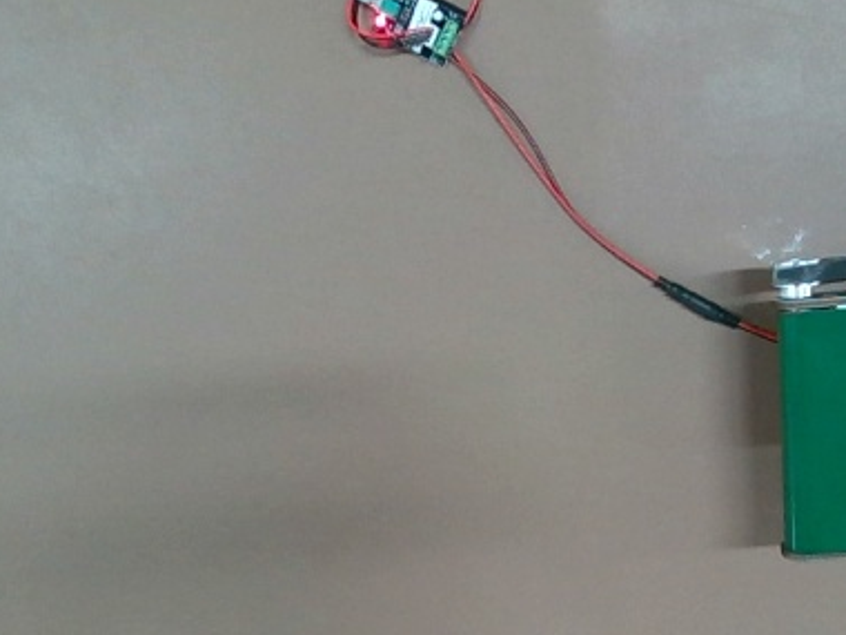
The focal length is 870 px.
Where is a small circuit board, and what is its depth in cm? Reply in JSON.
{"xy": [412, 7], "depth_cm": 51.5}
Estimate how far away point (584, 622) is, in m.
0.611
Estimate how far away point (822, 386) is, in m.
0.498
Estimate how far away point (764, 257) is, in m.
0.550
